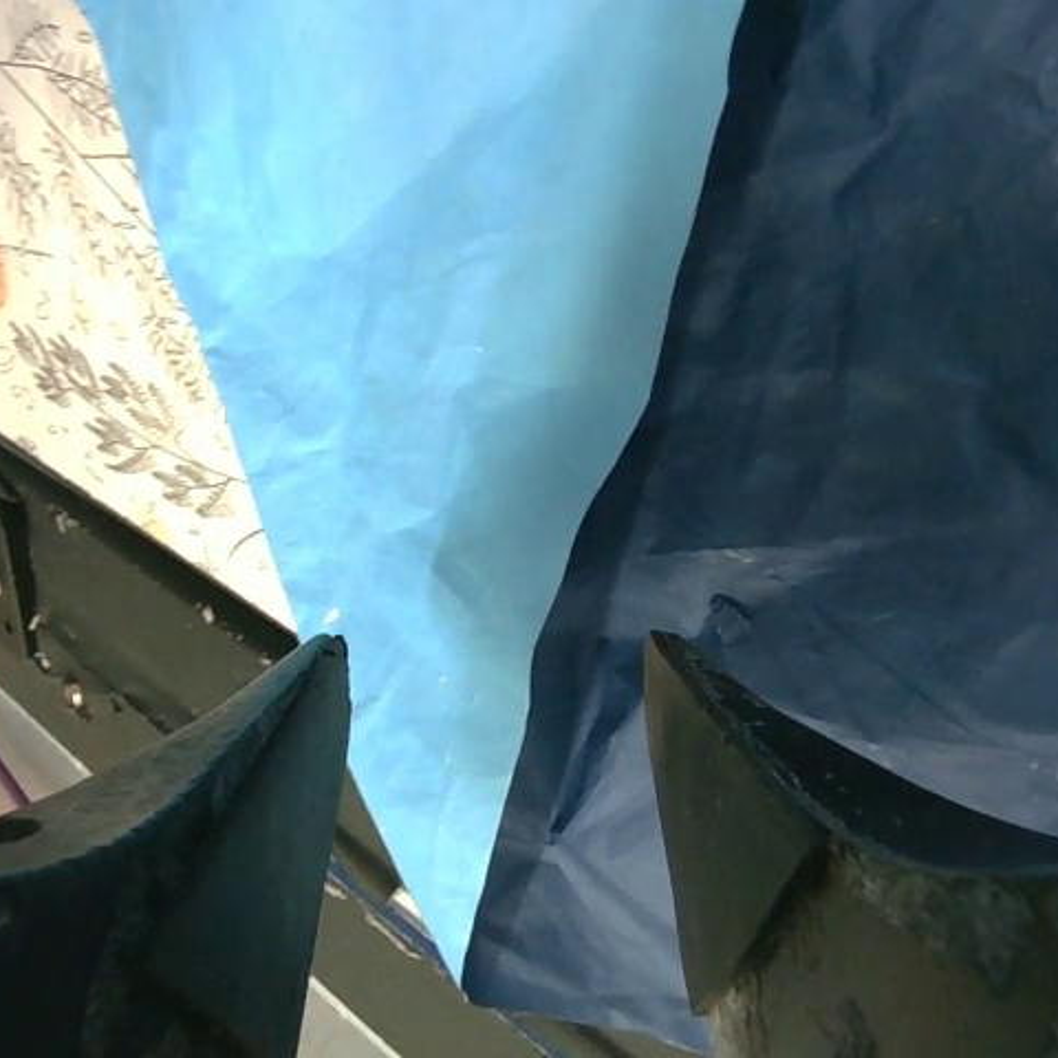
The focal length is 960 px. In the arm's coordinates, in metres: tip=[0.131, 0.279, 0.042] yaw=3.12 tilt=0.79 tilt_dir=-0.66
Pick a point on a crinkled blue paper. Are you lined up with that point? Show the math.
Crinkled blue paper: pixel (424, 159)
Going straight down, the gripper lands at: (538, 629)
Error right in the picture ≈ -0.030 m
Error up in the picture ≈ 0.070 m
Picture right, in the arm's axes = (cos(yaw), sin(yaw)) = (cos(3.12), sin(3.12)) = (-1.000, 0.022)
Picture up, in the arm's axes = (-sin(yaw), cos(yaw)) = (-0.022, -1.000)
Move = error right × picture right + error up × picture up = -0.030 × (-1.000, 0.022) + 0.070 × (-0.022, -1.000) = (0.028, -0.071) m
Goal = tip + move = (0.131, 0.279) + (0.028, -0.071) = (0.159, 0.208) m
Length of the move = √(0.028² + (-0.071)²) = 0.076 m
Lined up (within 0.02 m)? 0.076 ≥ 0.02, so no
